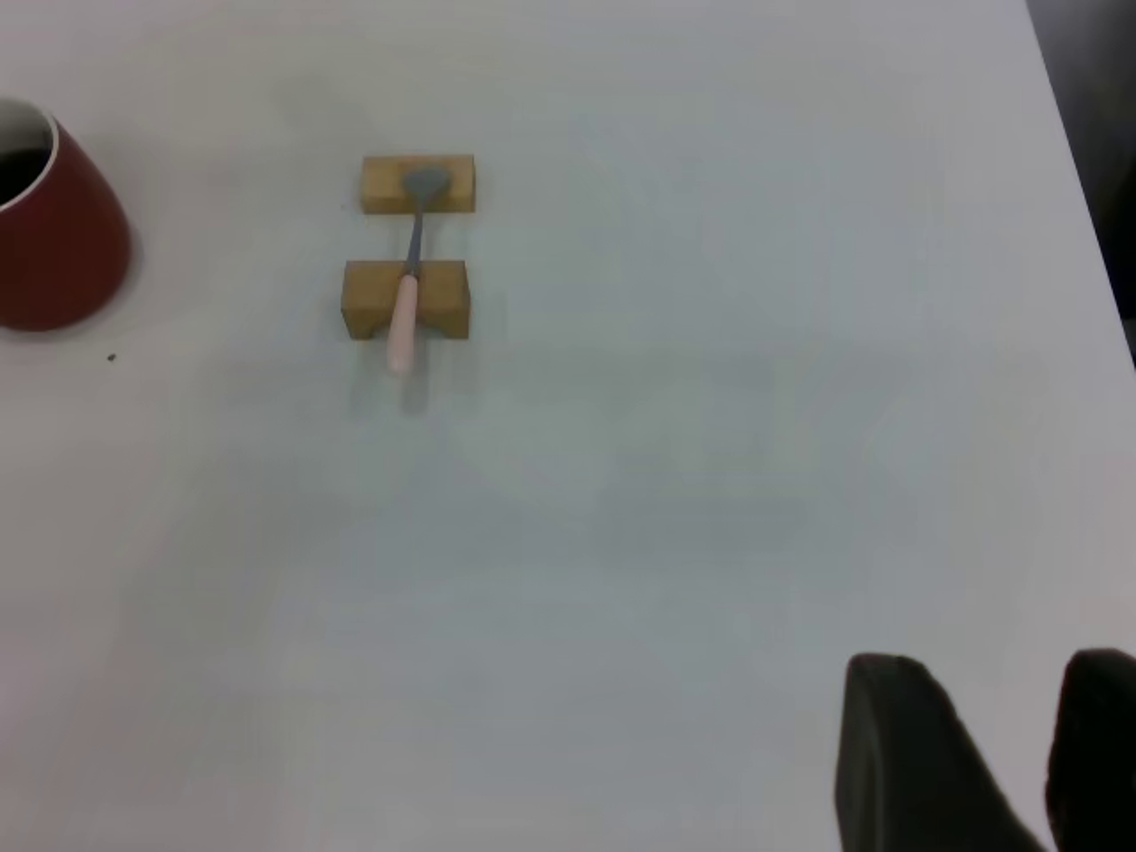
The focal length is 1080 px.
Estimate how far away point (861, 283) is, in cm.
57.2
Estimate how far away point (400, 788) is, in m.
0.44
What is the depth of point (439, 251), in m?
0.58
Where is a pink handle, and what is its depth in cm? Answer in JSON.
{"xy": [400, 341], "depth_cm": 50.3}
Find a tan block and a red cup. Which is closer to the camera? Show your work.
Tan block: pixel (384, 196), depth ≈ 59.2 cm
Red cup: pixel (64, 231), depth ≈ 50.9 cm
Comparison: 50.9 < 59.2
Answer: red cup
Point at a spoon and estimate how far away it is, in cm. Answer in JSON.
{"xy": [423, 185], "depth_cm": 59.3}
